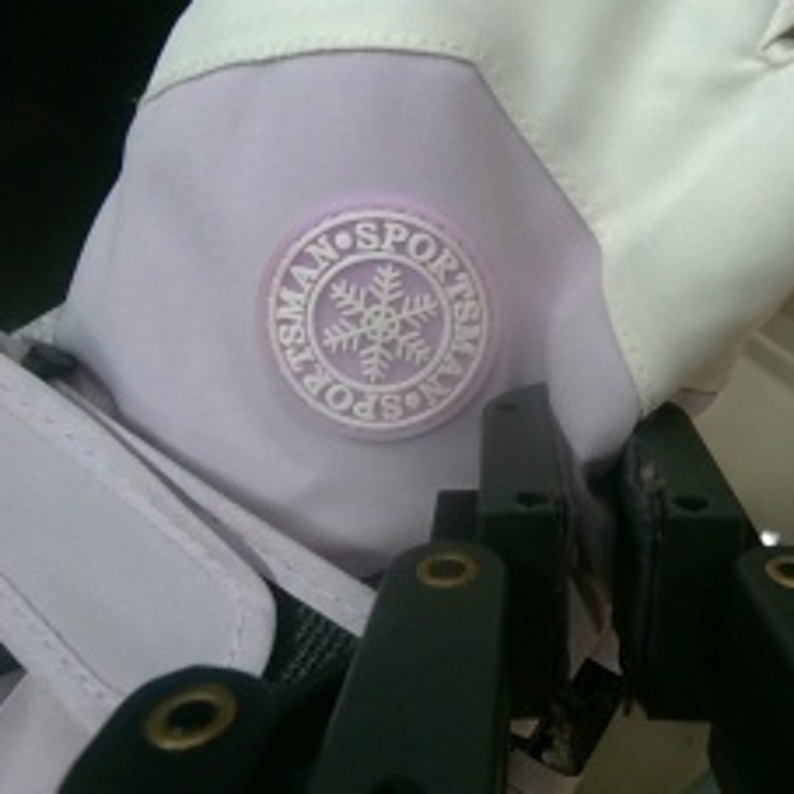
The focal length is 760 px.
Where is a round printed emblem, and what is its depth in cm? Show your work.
Location: (376, 302)
Opposite edges: (377, 211), (377, 431)
Size in the image = 431 − 211 = 220 px
Physical size ≈ 2.5 cm
Distance = focal length × physical size / size in the image = 760 × 2.5 / 220 = 8.6 cm
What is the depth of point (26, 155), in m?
0.894
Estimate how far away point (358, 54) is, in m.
0.084
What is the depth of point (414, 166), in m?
0.085
